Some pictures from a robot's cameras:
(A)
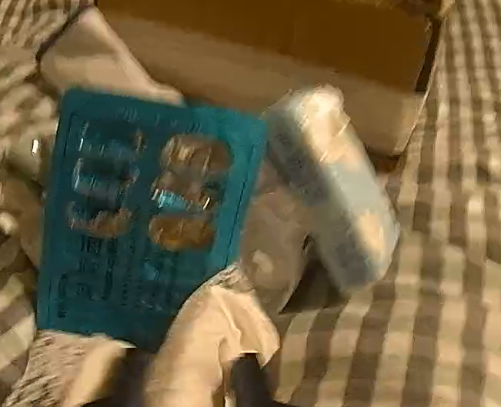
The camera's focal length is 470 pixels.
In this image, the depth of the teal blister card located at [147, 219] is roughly 16 centimetres.
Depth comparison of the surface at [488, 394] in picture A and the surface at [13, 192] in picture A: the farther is the surface at [13, 192] in picture A.
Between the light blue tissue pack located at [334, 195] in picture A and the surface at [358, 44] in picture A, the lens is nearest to the light blue tissue pack located at [334, 195] in picture A.
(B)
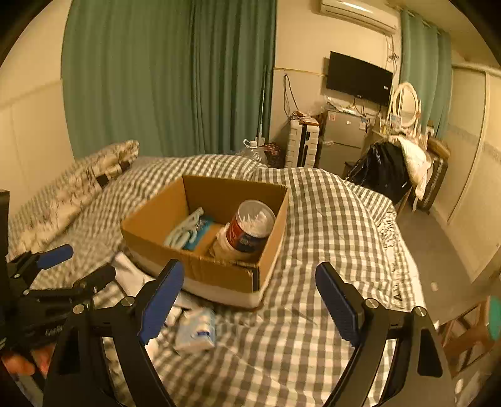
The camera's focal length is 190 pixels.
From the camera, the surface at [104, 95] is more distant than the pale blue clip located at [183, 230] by 42 centimetres.
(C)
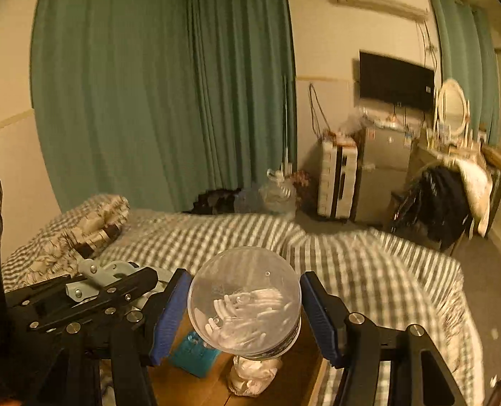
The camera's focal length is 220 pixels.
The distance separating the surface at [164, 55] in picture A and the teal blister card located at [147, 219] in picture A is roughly 17 centimetres.
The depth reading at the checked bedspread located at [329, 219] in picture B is 34 centimetres.
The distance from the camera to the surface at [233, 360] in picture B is 16 centimetres.
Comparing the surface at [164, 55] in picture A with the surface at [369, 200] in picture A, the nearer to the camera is the surface at [369, 200] in picture A.
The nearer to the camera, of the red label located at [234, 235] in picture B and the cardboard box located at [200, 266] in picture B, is the cardboard box.
